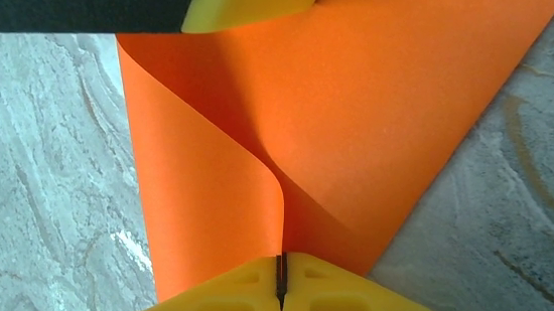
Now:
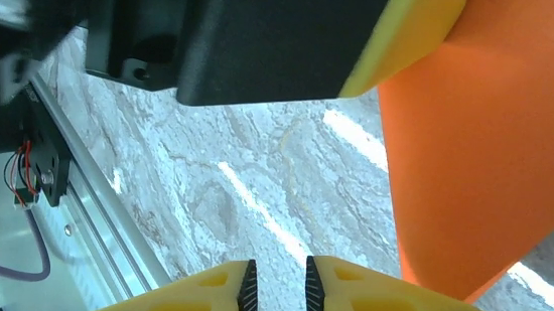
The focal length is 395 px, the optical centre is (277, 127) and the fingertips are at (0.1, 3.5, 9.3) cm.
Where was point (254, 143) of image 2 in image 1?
[61, 255]
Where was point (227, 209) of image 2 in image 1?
out of view
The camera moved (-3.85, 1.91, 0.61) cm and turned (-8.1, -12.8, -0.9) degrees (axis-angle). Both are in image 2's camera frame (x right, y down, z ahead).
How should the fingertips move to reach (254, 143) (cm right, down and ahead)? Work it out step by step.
Match in image 1: (61, 255)
Lens distortion: small
Corrected for the turn = (61, 255) rotated by (8.1, 12.8, 0.9) degrees = (168, 185)
Shift in x = 168 − 254 = -86 px
Pixels from centre = 168 − 277 = -109 px
Depth = (focal length × move right − pixels from centre × move ahead) / shift = (395 × (-3.85) − (-109) × 0.61) / (-86) = (-1520.75 − (-66.49)) / (-86) = -1454.26 / (-86) = 16.9 cm
Right of the camera = (x − centre x) × depth / focal length = (254 − 277) × 16.9 / 395 = -1.0 cm
Down from the camera = (y − centre y) × depth / focal length = (143 − 127) × 16.9 / 395 = 0.7 cm
From the fingertips = (right, down, depth) − fingertips = (-1.0, 0.7, 16.9) − (0.1, 3.5, 9.3) = (-1.1, -2.8, 7.6) cm
Between the fingers? no
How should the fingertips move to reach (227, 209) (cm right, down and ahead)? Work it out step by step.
Match in image 1: out of view, so can't triangulate
Depth by eye ≈ 18.6 cm
Right of the camera = (x − centre x) × depth / focal length = (227 − 277) × 18.6 / 395 = -2.4 cm
Down from the camera = (y − centre y) × depth / focal length = (209 − 127) × 18.6 / 395 = 3.9 cm
From the fingertips = (right, down, depth) − fingertips = (-2.4, 3.9, 18.6) − (0.1, 3.5, 9.3) = (-2.5, 0.4, 9.3) cm
Between the fingers? no
